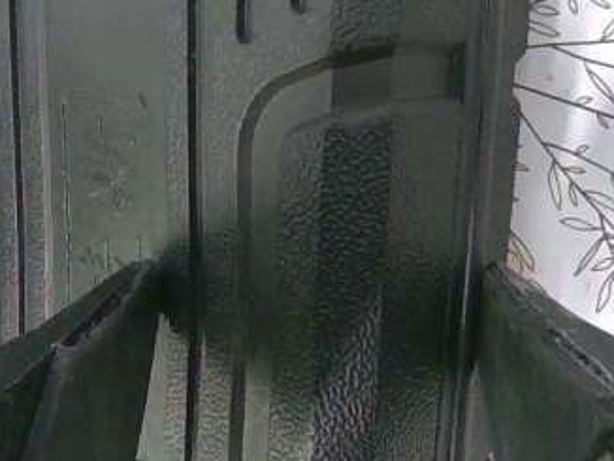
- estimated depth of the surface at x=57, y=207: 16.7 centimetres
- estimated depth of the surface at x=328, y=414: 12.2 centimetres
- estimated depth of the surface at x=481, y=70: 12.6 centimetres
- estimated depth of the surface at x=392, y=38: 10.9 centimetres
